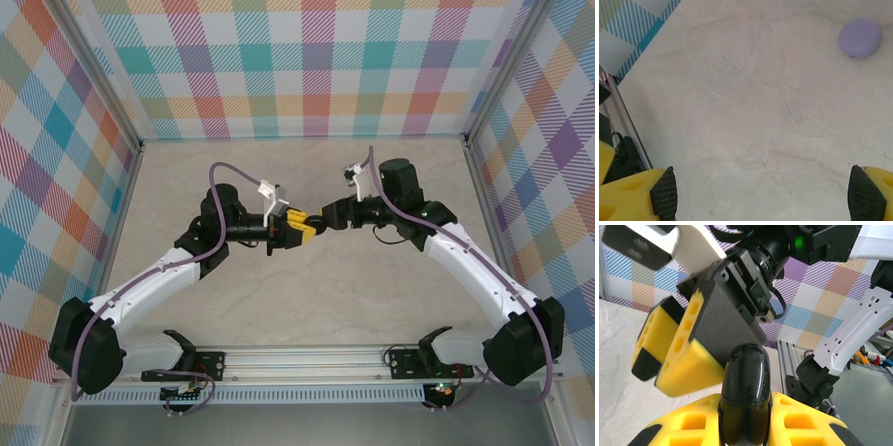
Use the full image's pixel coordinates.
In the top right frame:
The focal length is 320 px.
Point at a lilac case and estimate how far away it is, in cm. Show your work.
Position in the image: (859, 38)
Opposite edges: (839, 32), (879, 44)
Size in pixels = sqrt((879 - 839)**2 + (44 - 32)**2) = 42 px
True size ~ 4.9 cm
Distance from the camera = focal length * true size / size in pixels = 320 * 4.9 / 42 = 37.3 cm
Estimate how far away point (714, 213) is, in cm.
41.4
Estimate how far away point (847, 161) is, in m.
0.341
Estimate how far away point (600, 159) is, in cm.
10.9
